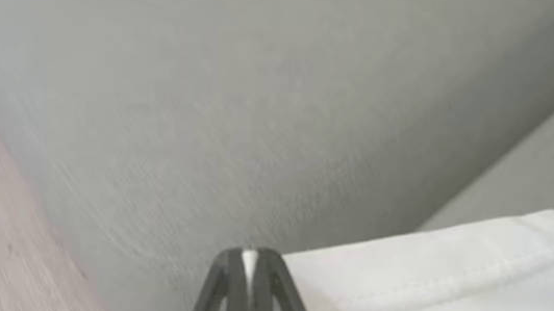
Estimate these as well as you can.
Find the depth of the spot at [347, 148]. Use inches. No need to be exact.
Estimated at 15 inches.
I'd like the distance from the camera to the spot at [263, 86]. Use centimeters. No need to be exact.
44 centimeters or so.
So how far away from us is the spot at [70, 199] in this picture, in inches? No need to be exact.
Roughly 17 inches.
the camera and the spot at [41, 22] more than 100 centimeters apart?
No
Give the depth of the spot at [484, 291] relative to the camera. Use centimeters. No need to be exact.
I'd estimate 24 centimeters.
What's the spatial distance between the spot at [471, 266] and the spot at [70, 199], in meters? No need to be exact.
About 0.34 meters.
